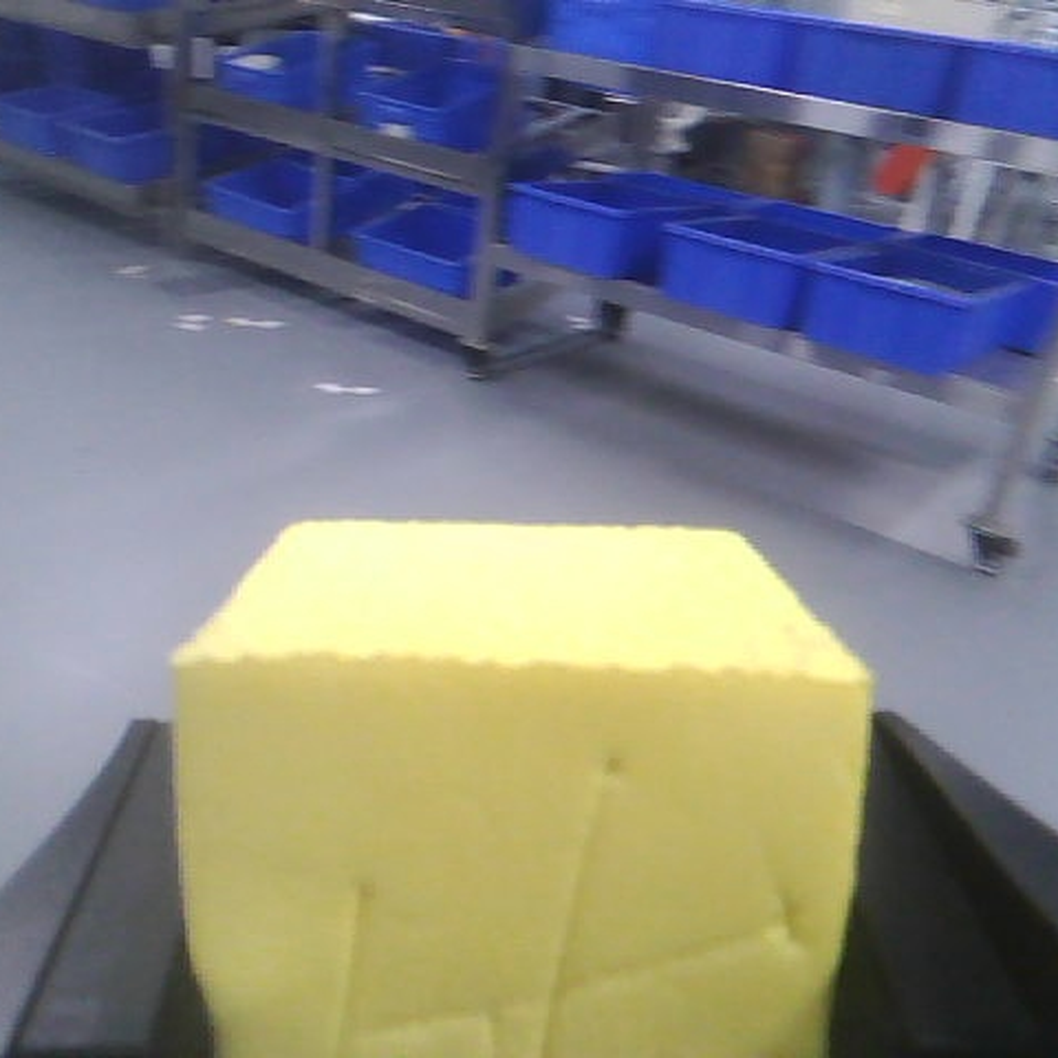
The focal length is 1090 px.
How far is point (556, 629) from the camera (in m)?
0.087
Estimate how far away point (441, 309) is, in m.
2.998
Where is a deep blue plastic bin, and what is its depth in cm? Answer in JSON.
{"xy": [889, 67], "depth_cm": 224.4}
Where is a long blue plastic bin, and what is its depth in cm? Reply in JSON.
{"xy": [737, 265], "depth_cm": 240.8}
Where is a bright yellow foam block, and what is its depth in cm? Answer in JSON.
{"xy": [521, 781], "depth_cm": 8.3}
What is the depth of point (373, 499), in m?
2.270
